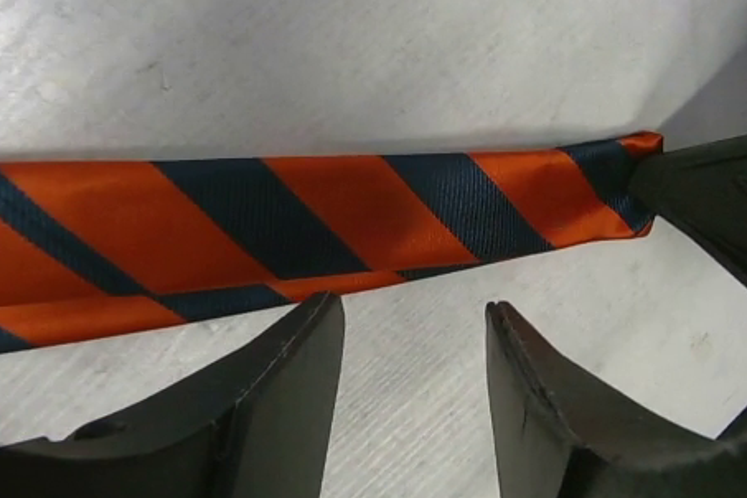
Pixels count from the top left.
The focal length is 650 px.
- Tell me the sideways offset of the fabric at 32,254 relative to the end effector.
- Left: 85mm.
